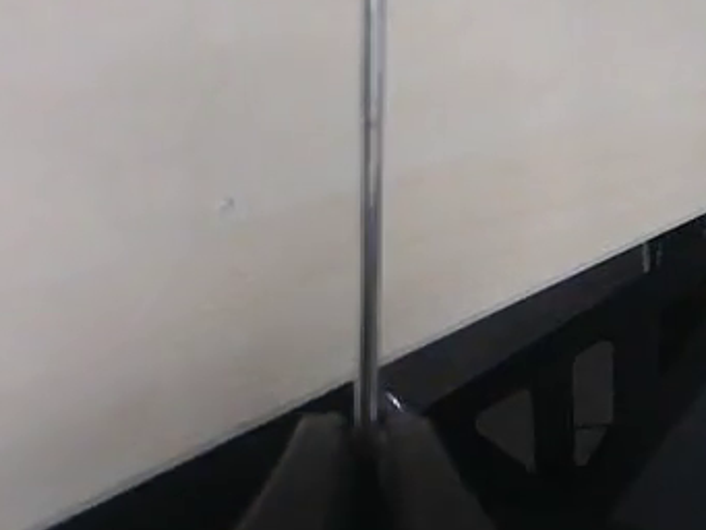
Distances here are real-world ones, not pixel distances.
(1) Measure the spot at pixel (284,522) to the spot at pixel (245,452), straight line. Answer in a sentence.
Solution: The Euclidean distance from the spot at pixel (284,522) to the spot at pixel (245,452) measures 141 mm.
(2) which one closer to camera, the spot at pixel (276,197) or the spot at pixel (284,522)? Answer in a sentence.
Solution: When the spot at pixel (276,197) and the spot at pixel (284,522) are compared by distance to the camera, the closer is the spot at pixel (284,522).
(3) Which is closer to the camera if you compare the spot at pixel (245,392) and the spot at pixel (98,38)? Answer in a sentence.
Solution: Weighing the spot at pixel (245,392) against the spot at pixel (98,38) for camera distance, the nearer is the spot at pixel (98,38).
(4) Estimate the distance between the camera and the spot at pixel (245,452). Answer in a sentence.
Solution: From where the picture was taken, the spot at pixel (245,452) is about 229 mm away.
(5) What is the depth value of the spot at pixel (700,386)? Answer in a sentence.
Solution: Seen from the camera, the spot at pixel (700,386) lies at a depth of 441 mm.
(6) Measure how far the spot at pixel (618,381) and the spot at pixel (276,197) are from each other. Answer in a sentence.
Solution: As the crow flies, the spot at pixel (618,381) to the spot at pixel (276,197) is 297 mm.
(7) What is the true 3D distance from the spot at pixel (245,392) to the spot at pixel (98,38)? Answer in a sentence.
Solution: Between the spot at pixel (245,392) and the spot at pixel (98,38), the distance is 80 mm.
